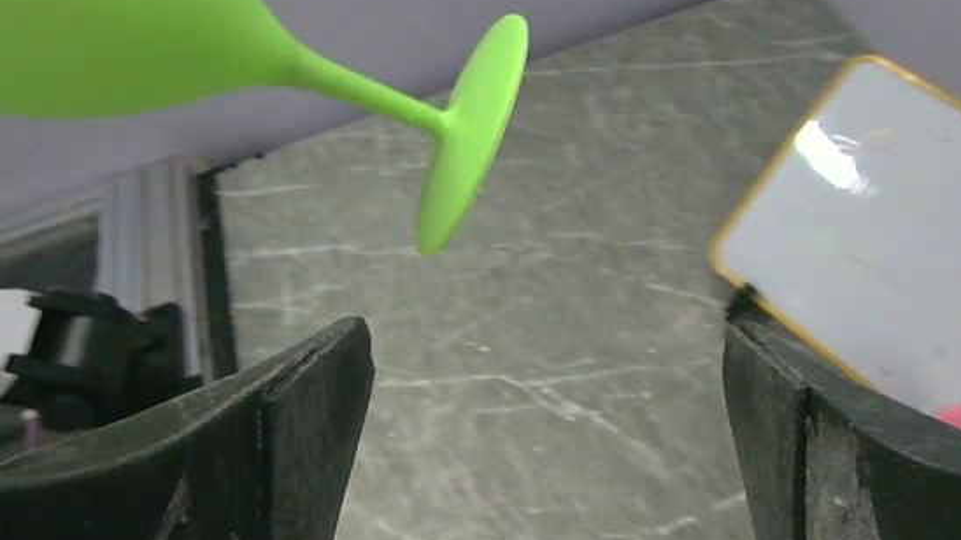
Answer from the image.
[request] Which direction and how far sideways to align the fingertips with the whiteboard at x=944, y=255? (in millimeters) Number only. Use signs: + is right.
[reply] +274
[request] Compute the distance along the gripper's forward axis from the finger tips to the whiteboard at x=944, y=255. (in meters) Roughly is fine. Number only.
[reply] 0.24
